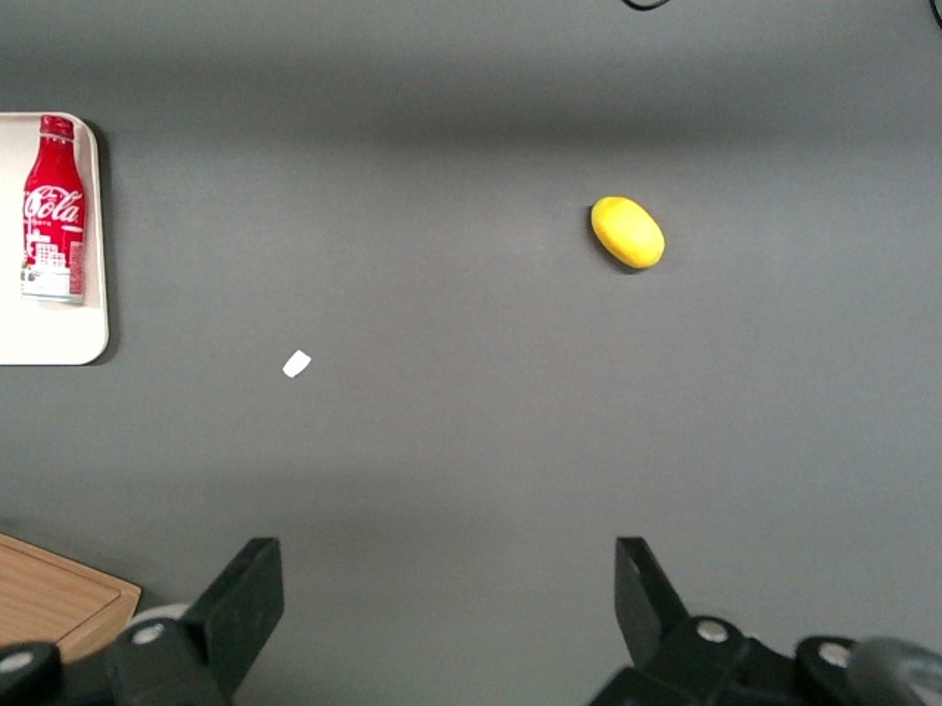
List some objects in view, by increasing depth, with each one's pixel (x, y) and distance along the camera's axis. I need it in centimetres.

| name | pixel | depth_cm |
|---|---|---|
| yellow lemon | [624, 228] | 53.3 |
| small white rectangular piece | [299, 361] | 58.3 |

